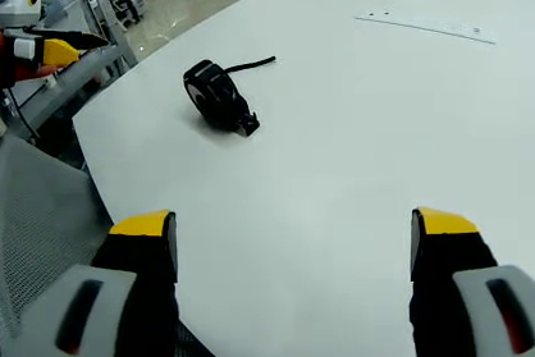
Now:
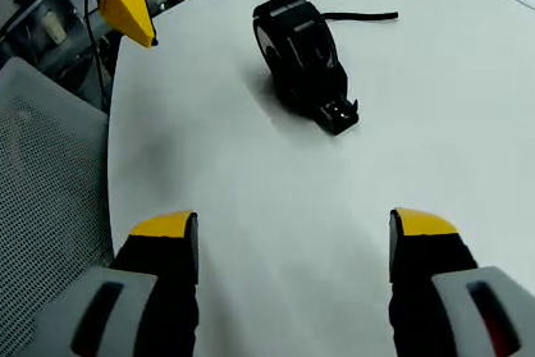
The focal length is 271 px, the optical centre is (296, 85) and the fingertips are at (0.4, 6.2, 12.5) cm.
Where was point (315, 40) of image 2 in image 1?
[223, 84]
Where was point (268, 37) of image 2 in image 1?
[196, 89]
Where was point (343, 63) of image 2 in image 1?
[242, 94]
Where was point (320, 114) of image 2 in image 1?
[236, 126]
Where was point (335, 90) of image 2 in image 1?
[242, 111]
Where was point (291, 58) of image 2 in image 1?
[212, 97]
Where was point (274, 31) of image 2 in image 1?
[199, 84]
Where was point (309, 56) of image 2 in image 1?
[221, 94]
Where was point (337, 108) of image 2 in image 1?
[245, 120]
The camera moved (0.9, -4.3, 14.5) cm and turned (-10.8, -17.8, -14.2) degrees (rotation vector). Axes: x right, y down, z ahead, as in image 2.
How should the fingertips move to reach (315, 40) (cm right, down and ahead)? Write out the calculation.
Same point in image 1: (223, 84)
Lens distortion: too large to triangulate
Estimated depth: about 20.0 cm
Right of the camera = (x - centre x) * depth / focal length = (315 - 296) * 20.0 / 271 = 1.4 cm
Down from the camera = (y - centre y) * depth / focal length = (40 - 85) * 20.0 / 271 = -3.3 cm
From the fingertips = (right, down, depth) - fingertips = (1.4, -3.3, 20.0) - (0.4, 6.2, 12.5) = (1.0, -9.5, 7.5) cm
Between the fingers? no
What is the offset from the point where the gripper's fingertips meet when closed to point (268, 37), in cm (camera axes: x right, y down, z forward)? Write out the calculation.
Same point in image 1: (196, 89)
Lens distortion: too large to triangulate
Estimated depth: about 20.8 cm
Right of the camera = (x - centre x) * depth / focal length = (268 - 296) * 20.8 / 271 = -2.1 cm
Down from the camera = (y - centre y) * depth / focal length = (37 - 85) * 20.8 / 271 = -3.7 cm
From the fingertips = (right, down, depth) - fingertips = (-2.1, -3.7, 20.8) - (0.4, 6.2, 12.5) = (-2.5, -9.9, 8.3) cm
Between the fingers? no
